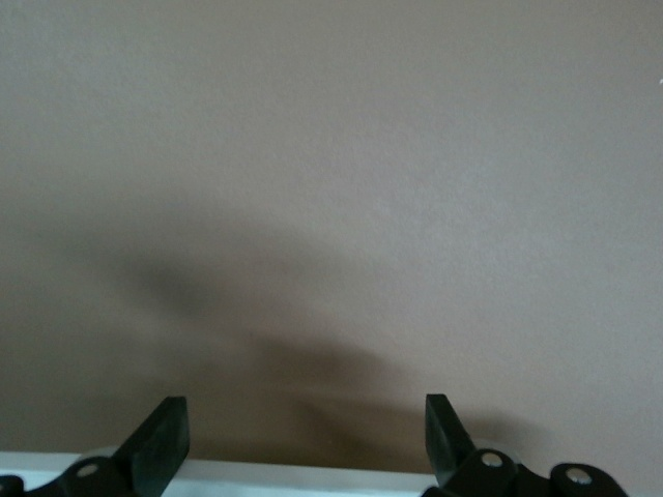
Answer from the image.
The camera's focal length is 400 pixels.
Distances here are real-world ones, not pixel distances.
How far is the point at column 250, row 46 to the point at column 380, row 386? 7.4 inches.
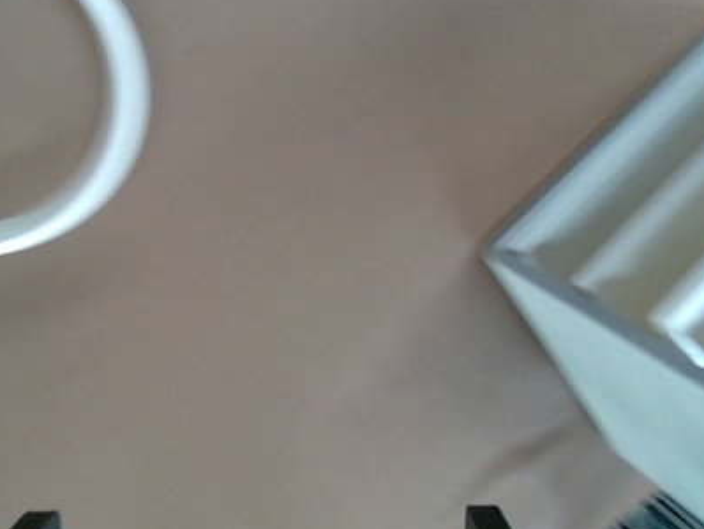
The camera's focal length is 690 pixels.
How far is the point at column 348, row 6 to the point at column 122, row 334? 9.2 inches.
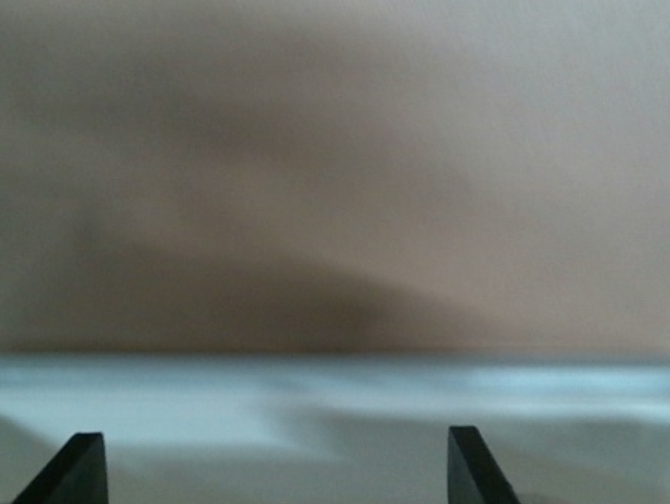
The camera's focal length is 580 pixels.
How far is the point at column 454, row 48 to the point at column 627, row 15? 1.9 inches.
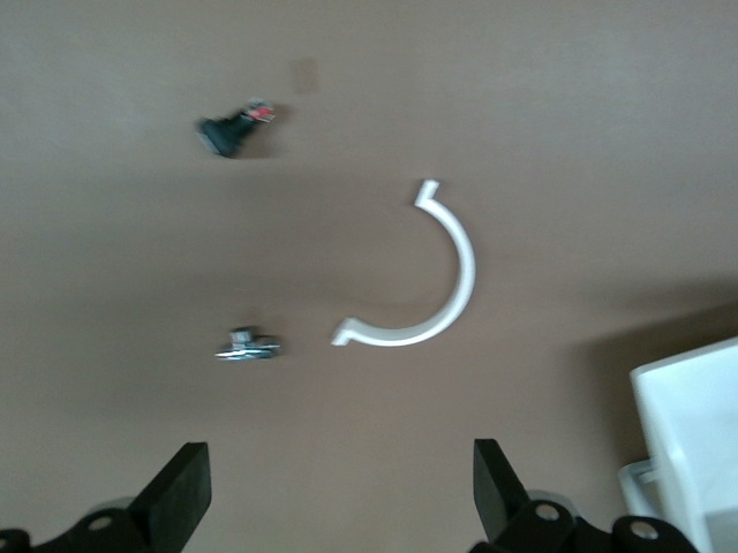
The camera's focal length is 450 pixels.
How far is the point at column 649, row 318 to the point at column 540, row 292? 4.6 inches.
